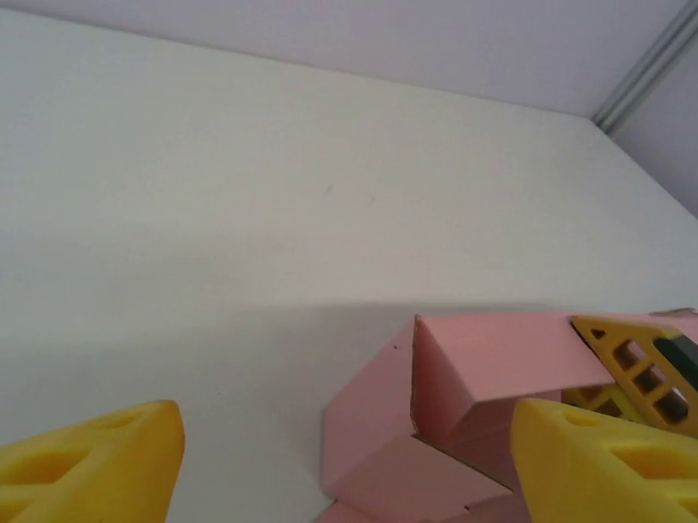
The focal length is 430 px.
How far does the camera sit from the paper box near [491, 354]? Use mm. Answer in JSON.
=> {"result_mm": 160}
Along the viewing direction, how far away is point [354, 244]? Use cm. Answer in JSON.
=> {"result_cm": 33}
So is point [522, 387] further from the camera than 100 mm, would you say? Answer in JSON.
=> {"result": true}
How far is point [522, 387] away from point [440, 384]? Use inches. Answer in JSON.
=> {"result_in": 1}
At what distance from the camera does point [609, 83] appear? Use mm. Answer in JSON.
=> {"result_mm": 687}
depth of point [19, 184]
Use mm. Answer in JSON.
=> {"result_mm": 266}
